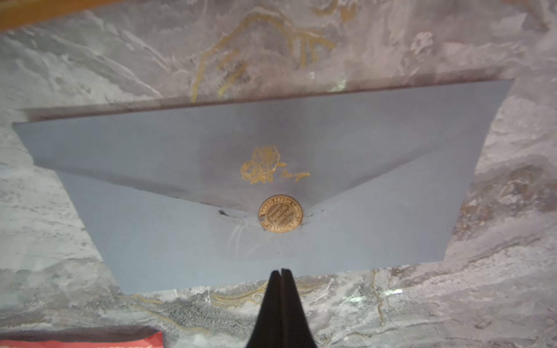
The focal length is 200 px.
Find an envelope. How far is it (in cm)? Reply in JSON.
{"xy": [169, 178], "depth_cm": 10.1}
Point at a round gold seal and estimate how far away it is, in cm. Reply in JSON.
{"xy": [281, 214], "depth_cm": 11.3}
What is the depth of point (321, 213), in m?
0.114
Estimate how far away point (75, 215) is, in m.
0.107
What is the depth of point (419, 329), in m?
0.172
